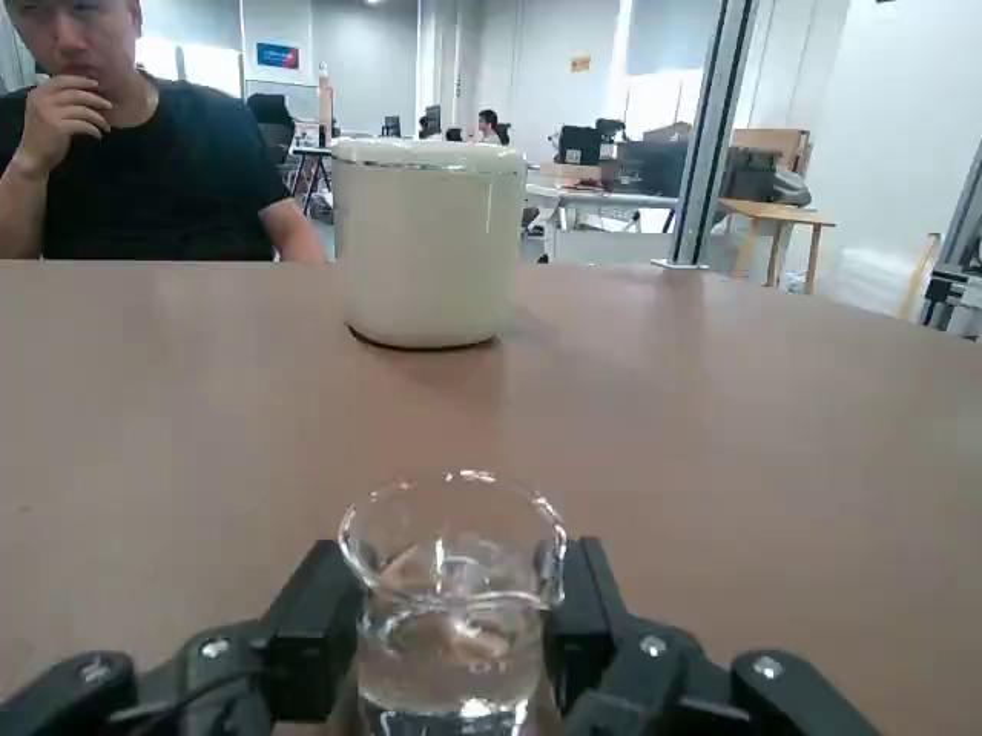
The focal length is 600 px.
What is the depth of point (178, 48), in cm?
543.9
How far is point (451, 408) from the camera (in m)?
0.335
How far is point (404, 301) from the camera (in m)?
0.404
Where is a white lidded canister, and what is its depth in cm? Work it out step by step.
Pixel: (430, 238)
Endpoints: (429, 140), (429, 347)
Span in pixels = 347 - 140 = 207 px
True span ~ 13.6 cm
Distance from the camera = focal length * true span / span in pixels = 600 * 13.6 / 207 = 39.4 cm
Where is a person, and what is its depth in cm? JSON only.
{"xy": [131, 169], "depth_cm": 101.2}
